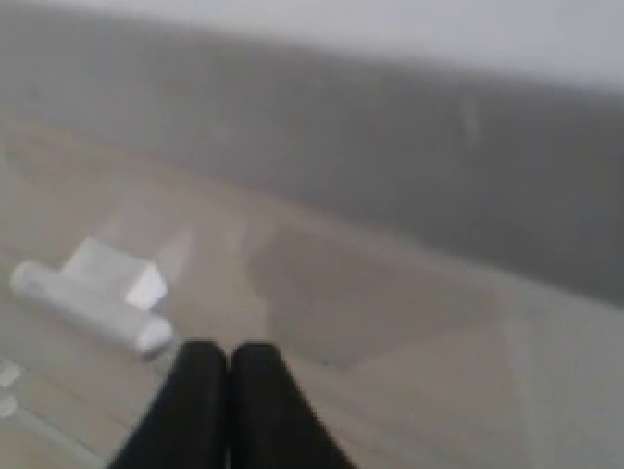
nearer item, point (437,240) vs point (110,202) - point (437,240)
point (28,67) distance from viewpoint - 8.9 centimeters
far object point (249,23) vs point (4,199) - point (4,199)
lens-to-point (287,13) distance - 6.6 centimeters
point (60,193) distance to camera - 14.4 centimeters
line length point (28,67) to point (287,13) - 3.5 centimeters
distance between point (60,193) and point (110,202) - 1.3 centimeters
